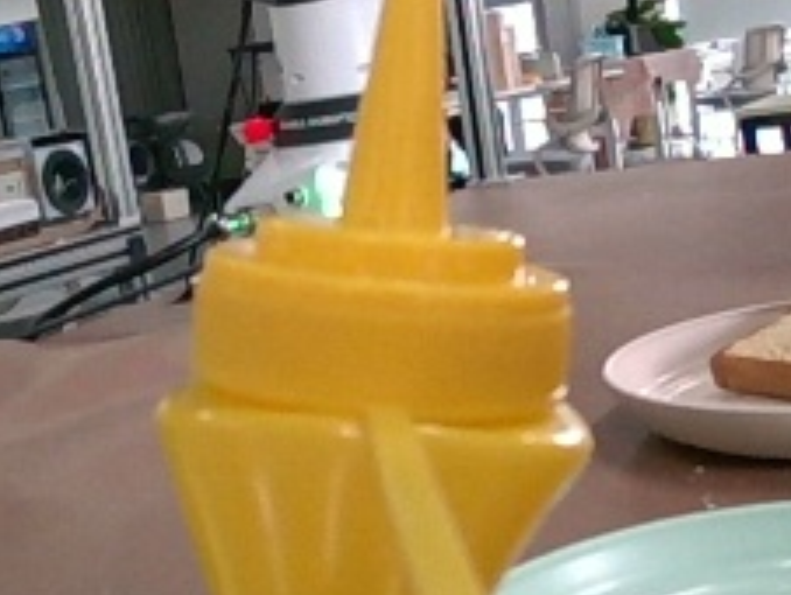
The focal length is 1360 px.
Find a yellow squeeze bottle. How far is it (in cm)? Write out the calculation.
Pixel: (376, 435)
Opposite edges: (205, 564), (559, 495)
Size in pixels = sqrt((559 - 205)**2 + (564 - 495)**2) = 361 px
Actual size ~ 3.5 cm
Distance = focal length * actual size / size in pixels = 1360 * 3.5 / 361 = 13.2 cm
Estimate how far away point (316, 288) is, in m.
0.129
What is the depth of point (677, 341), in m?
0.635
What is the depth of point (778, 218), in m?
1.095
